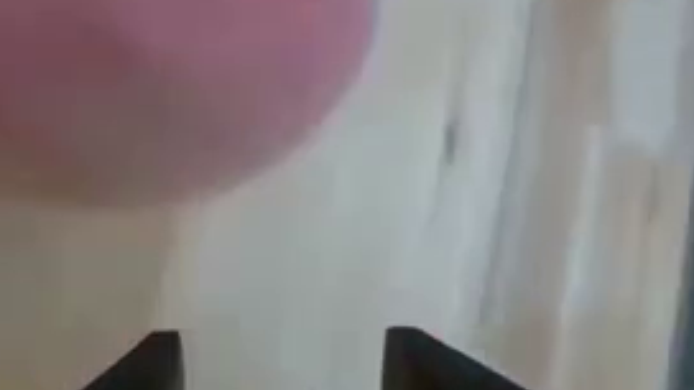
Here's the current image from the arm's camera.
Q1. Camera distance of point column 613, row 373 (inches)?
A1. 11 in

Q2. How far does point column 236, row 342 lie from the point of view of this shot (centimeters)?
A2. 17 cm

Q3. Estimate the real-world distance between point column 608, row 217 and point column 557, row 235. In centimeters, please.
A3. 3 cm

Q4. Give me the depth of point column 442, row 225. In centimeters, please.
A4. 22 cm

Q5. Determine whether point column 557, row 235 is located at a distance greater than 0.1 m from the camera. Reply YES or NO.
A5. YES

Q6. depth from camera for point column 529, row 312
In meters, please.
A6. 0.24 m

